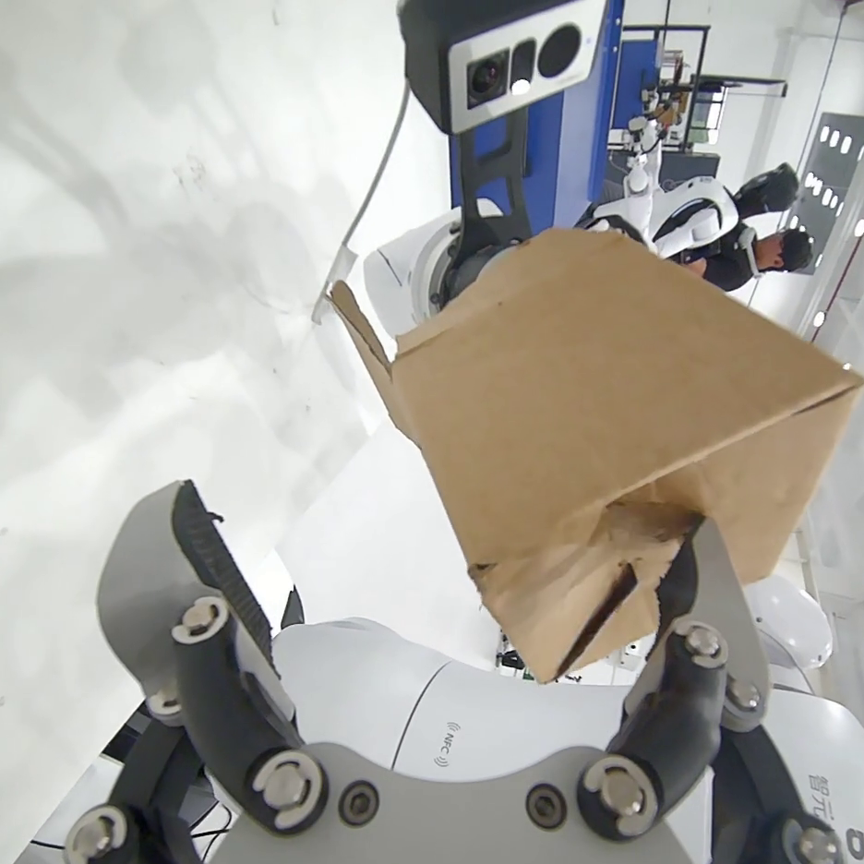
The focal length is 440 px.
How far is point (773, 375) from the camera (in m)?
0.08
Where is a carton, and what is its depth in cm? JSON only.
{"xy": [614, 415], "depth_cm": 9.3}
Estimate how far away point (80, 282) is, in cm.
21.6
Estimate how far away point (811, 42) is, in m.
4.40
